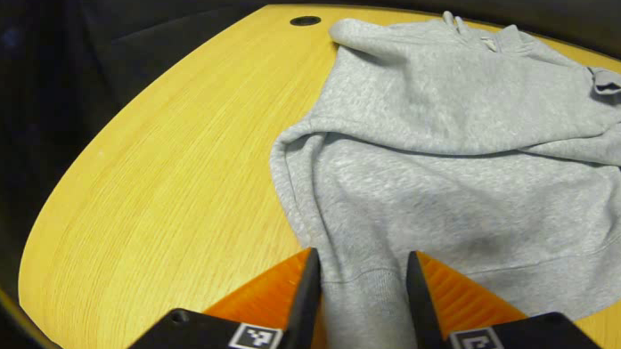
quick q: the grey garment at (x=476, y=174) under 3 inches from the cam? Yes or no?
No.
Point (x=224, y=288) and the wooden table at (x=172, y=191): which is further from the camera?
The wooden table at (x=172, y=191) is further.
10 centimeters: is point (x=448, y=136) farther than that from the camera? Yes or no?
Yes.
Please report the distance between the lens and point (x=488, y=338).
Around 5.6 centimeters.
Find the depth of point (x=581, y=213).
That's 11.8 centimeters.
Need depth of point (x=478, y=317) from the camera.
The camera is 7.2 centimeters from point (x=478, y=317).
